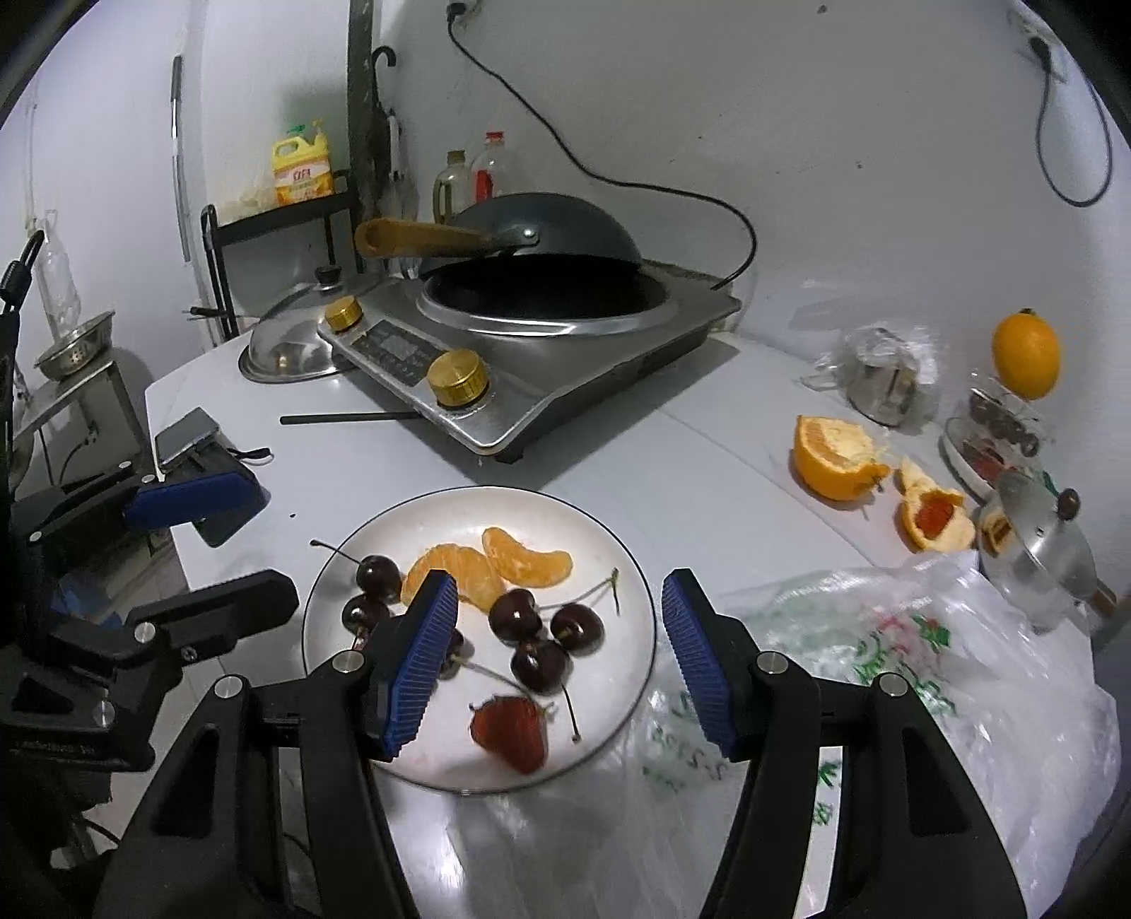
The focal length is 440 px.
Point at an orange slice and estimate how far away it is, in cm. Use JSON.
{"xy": [524, 566], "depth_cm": 24.1}
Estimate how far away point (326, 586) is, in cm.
21.2
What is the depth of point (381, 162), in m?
0.796
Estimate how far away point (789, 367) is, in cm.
52.2
